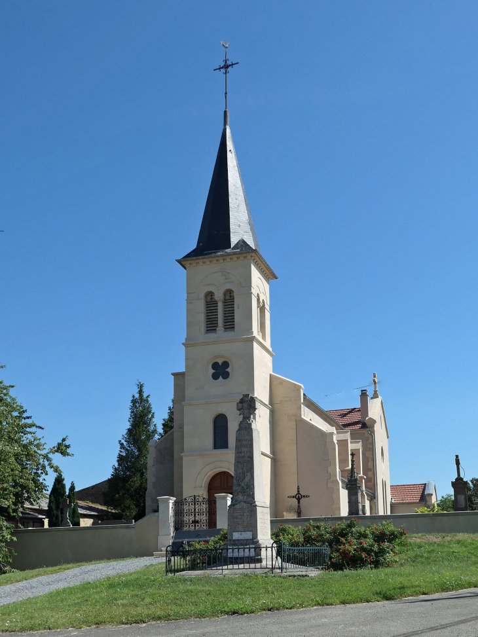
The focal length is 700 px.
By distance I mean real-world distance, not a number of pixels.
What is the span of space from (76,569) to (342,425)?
2749 cm

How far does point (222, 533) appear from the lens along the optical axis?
20.2 metres

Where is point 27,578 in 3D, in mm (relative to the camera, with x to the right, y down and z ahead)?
(-6073, 7476, 20125)

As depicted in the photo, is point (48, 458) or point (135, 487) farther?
point (135, 487)

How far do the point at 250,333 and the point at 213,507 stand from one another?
7964mm

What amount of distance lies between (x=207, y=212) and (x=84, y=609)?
2577cm

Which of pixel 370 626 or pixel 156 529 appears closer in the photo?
pixel 370 626

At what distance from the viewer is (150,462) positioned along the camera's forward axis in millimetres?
33469

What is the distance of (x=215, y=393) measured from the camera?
106 feet

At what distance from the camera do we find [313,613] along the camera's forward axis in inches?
440

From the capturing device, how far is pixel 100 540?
25.0 metres

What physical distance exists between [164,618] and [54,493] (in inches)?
1054

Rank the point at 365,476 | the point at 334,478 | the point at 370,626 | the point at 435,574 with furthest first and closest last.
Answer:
the point at 365,476
the point at 334,478
the point at 435,574
the point at 370,626

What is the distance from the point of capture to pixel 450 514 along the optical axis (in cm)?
2241

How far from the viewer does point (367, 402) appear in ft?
150

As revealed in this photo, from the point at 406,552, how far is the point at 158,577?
6539 mm

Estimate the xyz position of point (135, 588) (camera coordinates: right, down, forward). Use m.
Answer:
(-2.08, 5.46, 14.14)

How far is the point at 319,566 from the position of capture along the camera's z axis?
53.2 feet

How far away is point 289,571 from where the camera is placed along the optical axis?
14.9 metres

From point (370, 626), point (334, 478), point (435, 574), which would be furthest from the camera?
point (334, 478)

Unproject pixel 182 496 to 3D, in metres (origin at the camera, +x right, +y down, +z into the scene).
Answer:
(-2.57, 8.08, 31.75)

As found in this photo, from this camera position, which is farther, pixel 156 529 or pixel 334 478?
pixel 334 478

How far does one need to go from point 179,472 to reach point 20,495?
8200 millimetres
